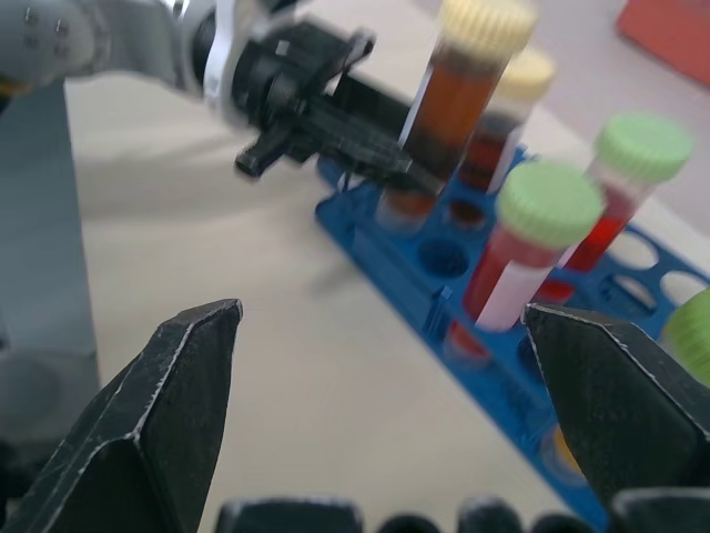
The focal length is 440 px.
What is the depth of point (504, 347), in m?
0.194
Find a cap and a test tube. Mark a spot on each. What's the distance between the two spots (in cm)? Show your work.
Cap: pixel (550, 204), depth ≈ 14.5 cm
Test tube: pixel (484, 32), depth ≈ 16.3 cm
Gap across the image ≈ 6.9 cm
Depth gap = 16.3 - 14.5 = 1.8 cm
Distance = sqrt(gap across the image^2 + depth gap^2) = sqrt(6.9^2 + 1.8^2) = 7.1 cm
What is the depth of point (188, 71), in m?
0.228
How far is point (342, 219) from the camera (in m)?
0.276
